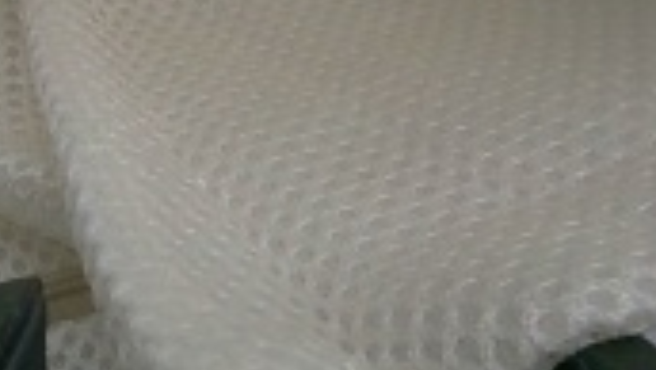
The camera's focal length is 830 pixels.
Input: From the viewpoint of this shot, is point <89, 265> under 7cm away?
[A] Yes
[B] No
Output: B
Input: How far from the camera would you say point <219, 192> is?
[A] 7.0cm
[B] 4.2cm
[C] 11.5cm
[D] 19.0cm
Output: C
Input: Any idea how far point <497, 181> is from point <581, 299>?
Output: 2.1cm.
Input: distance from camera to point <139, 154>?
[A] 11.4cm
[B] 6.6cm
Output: A
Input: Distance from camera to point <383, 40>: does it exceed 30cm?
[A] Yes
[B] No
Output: B
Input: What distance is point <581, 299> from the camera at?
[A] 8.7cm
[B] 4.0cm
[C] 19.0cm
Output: A
